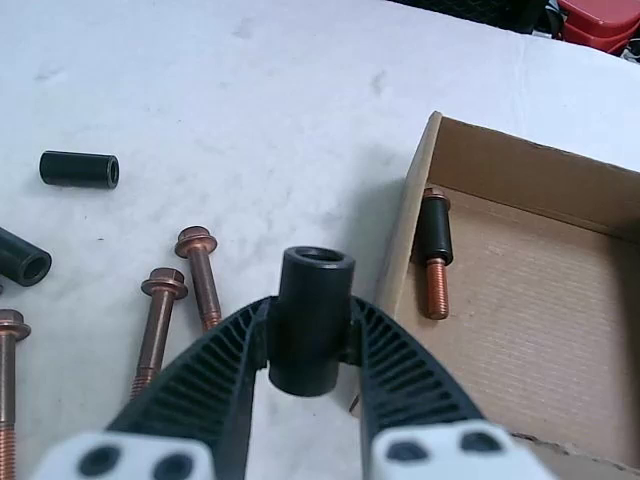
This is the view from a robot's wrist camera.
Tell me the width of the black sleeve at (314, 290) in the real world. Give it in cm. 2.3
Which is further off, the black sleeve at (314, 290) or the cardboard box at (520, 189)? cardboard box
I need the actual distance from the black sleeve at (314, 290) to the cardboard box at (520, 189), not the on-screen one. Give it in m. 0.188
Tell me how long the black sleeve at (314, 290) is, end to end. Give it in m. 0.042
